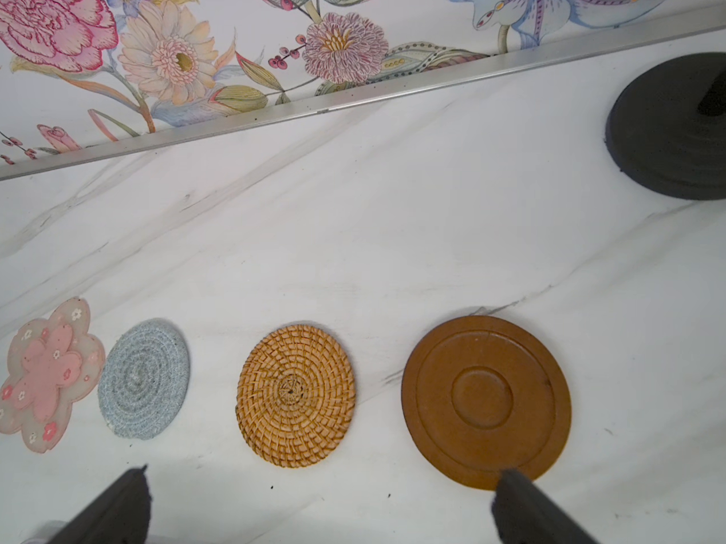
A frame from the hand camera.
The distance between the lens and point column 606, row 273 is 12 inches.
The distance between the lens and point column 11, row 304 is 17 inches.
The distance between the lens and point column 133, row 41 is 16 inches.
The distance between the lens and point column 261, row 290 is 14 inches.
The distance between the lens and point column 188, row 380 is 13 inches.
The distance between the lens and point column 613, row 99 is 14 inches.
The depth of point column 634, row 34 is 15 inches.
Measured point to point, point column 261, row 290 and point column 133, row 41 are 12 inches apart.
